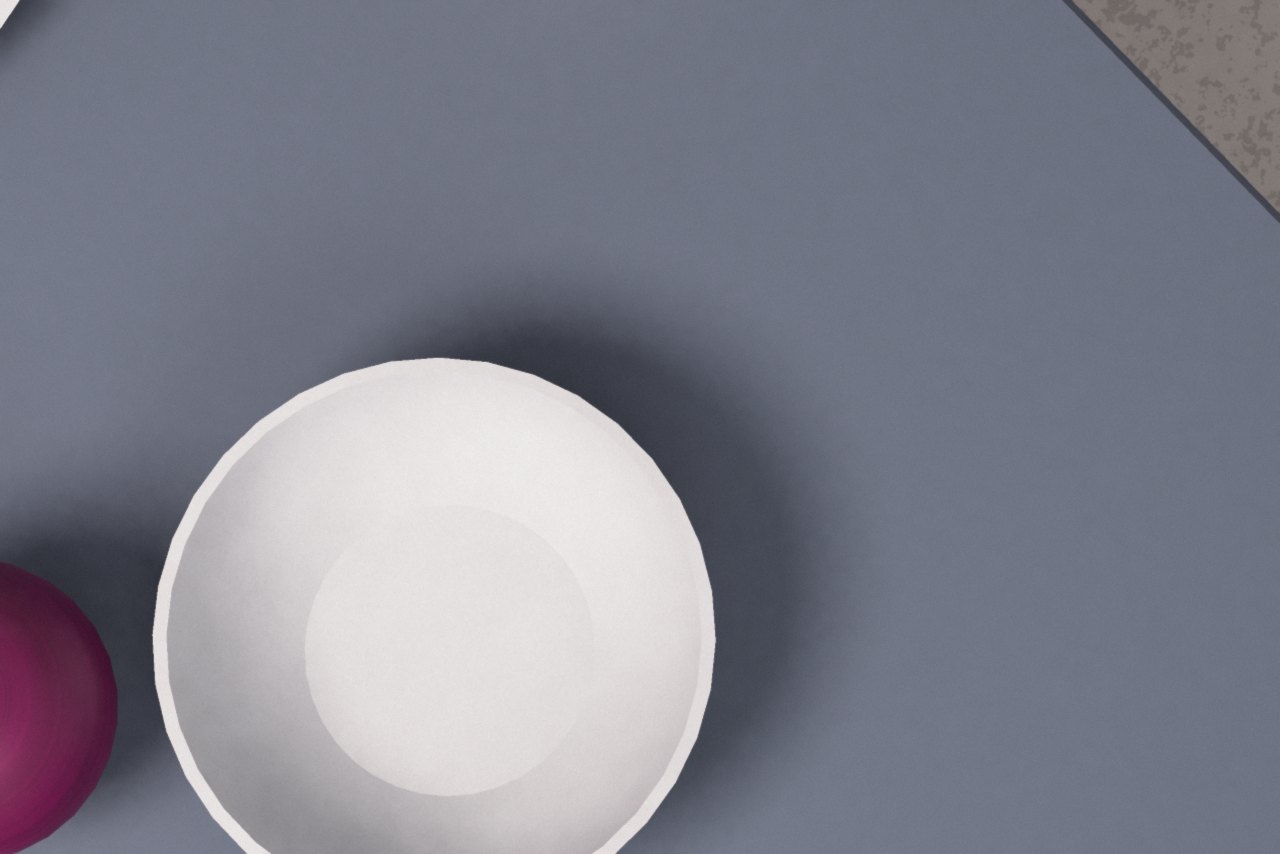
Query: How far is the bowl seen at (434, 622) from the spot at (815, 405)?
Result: 9.9 centimeters
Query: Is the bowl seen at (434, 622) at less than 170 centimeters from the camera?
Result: yes
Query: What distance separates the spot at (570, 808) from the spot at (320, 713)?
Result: 6.2 centimeters
